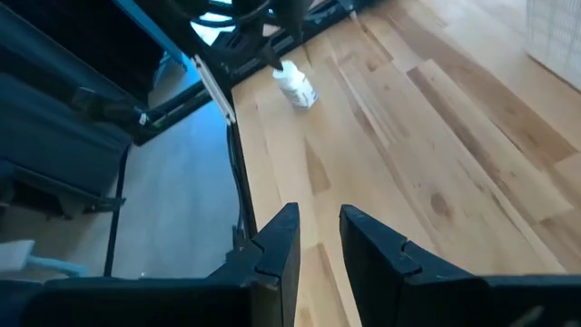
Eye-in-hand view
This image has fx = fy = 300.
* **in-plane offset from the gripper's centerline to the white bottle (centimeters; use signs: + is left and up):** [1.4, 0.5]
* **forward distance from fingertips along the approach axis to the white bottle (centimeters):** 41.0
